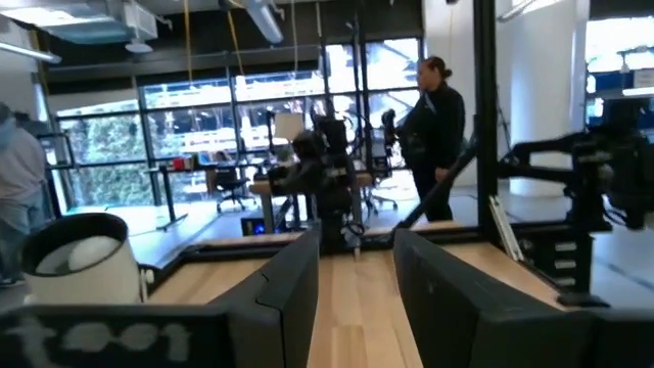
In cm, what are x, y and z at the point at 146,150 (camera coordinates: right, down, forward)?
(-233.3, -46.8, 420.7)

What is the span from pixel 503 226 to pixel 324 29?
3945 mm

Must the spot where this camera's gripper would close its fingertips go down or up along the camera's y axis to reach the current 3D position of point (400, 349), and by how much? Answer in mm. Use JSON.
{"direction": "down", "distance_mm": 191}

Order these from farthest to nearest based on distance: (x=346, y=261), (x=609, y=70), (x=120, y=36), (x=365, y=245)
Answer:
(x=120, y=36) → (x=609, y=70) → (x=365, y=245) → (x=346, y=261)

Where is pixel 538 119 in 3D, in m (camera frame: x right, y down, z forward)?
(2.323, -0.759, 3.651)

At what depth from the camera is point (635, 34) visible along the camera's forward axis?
139.77 inches

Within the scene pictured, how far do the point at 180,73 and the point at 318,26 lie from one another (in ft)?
6.164

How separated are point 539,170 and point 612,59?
159.19 inches

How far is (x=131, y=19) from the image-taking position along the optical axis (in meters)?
3.798

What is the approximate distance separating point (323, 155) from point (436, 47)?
376.6cm

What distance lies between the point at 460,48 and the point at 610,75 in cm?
157.5

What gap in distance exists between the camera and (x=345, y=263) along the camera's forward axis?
2.385ft

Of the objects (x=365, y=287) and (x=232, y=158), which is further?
(x=232, y=158)

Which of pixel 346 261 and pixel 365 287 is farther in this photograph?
pixel 346 261

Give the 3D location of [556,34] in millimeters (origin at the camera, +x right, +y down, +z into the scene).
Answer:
(2408, -1623, 3469)

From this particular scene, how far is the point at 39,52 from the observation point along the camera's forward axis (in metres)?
3.989

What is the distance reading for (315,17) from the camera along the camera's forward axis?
13.490ft

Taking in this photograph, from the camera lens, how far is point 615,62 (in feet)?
11.756

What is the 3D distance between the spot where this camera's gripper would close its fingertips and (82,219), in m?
0.453

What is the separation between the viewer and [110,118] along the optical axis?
417.8cm

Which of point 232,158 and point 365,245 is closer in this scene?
point 365,245

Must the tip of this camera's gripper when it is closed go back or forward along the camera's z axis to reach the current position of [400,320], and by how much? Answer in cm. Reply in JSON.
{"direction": "forward", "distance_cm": 38.2}

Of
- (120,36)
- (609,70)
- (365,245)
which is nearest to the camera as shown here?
(365,245)

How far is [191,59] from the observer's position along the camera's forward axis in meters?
4.243

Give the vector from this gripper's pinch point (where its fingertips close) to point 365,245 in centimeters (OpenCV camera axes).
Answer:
(7.6, 12.0, 68.1)

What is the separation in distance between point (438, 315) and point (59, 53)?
5.685 meters

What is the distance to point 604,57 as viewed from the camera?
141.28 inches
